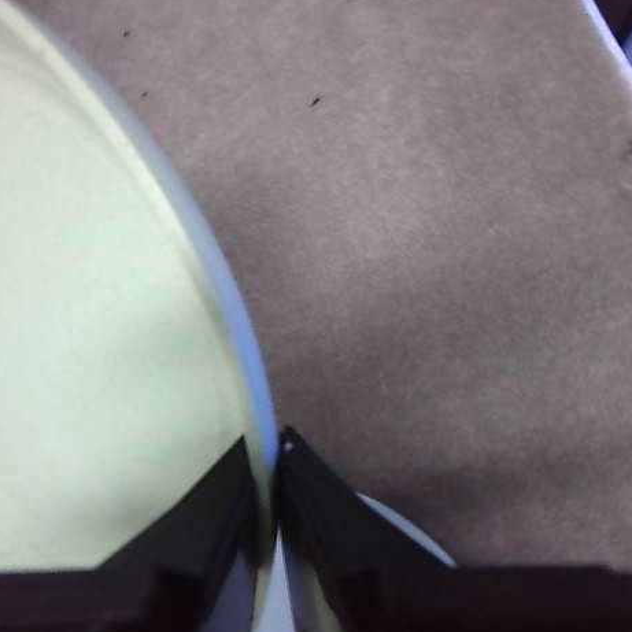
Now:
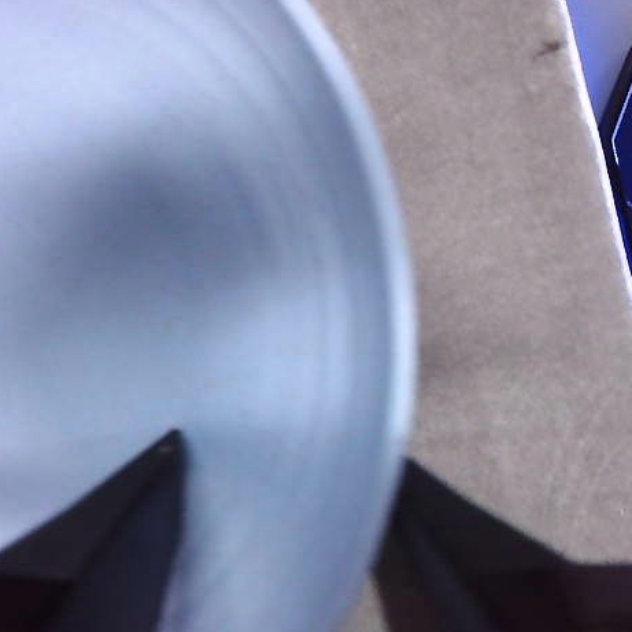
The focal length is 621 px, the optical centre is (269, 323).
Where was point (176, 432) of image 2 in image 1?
on the gripper
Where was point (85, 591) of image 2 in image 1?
on the gripper
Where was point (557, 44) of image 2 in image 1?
out of view
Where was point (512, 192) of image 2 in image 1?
[624, 292]
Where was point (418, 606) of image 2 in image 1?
on the gripper
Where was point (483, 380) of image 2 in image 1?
[625, 499]
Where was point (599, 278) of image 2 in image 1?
out of view
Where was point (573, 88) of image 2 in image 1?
out of view
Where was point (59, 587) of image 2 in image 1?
on the gripper
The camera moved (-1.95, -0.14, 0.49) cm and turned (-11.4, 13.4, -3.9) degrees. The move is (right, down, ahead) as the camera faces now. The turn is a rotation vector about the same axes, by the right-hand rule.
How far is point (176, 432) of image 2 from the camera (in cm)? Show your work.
Same point in image 1: it moves with the camera, so can't triangulate
Depth ≈ 13.0 cm
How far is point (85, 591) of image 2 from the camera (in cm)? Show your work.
Same point in image 1: it moves with the camera, so can't triangulate
Depth ≈ 8.0 cm
